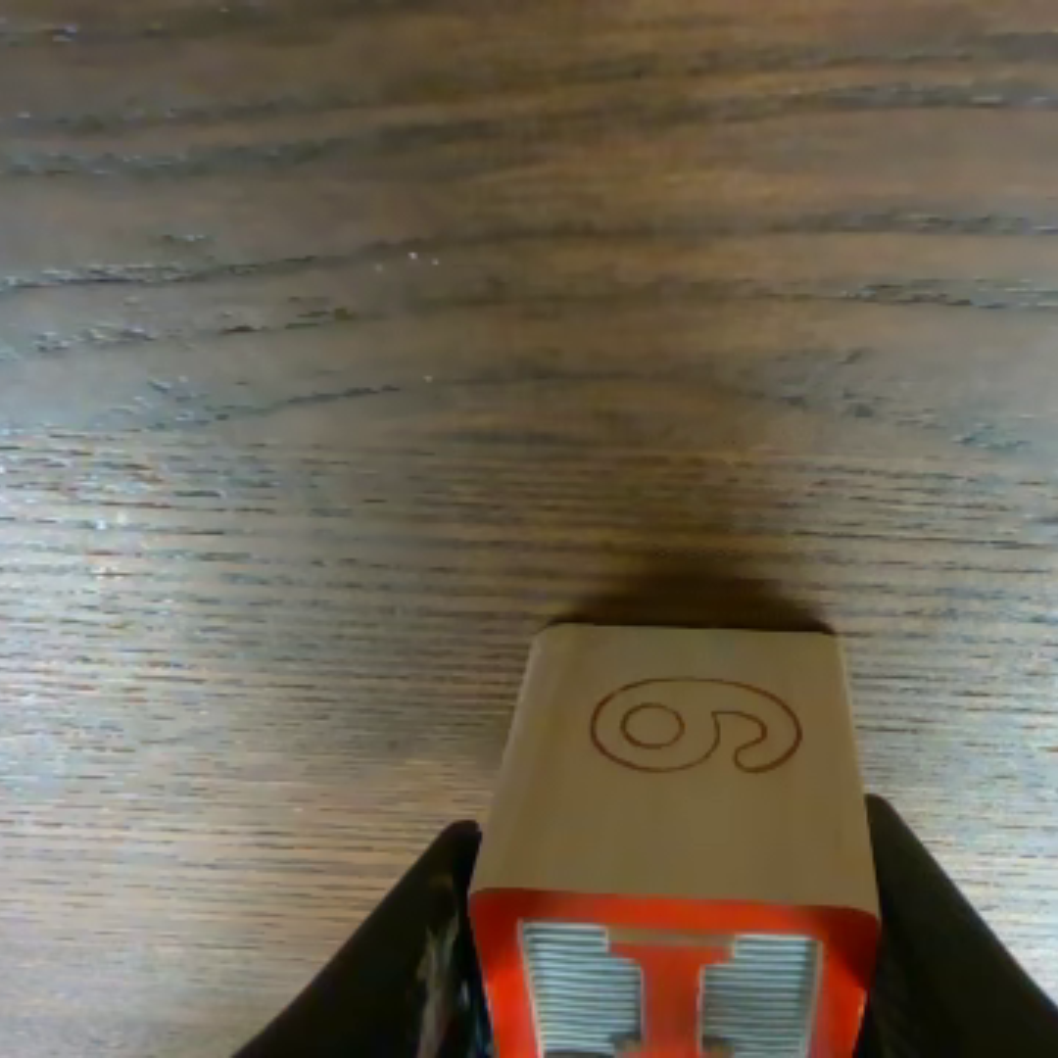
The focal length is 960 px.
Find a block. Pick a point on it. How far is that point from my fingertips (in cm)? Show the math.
Where the fingertips would meet: pixel (633, 868), depth ≈ 9.5 cm
Block: pixel (677, 921), depth ≈ 7.0 cm
Forward = object depth - fingertip depth = 7.0 - 9.5 = -2.5 cm
Right of the fingertips ≈ 0.3 cm
Down from the fingertips ≈ -0.5 cm
Total distance = sqrt(forward^2 + right^2 + down^2) = sqrt((-2.5)^2 + 0.3^2 + (-0.5)^2) = 2.6 cm
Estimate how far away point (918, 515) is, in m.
0.085
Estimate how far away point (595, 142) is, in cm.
6.9
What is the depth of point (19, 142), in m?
0.071
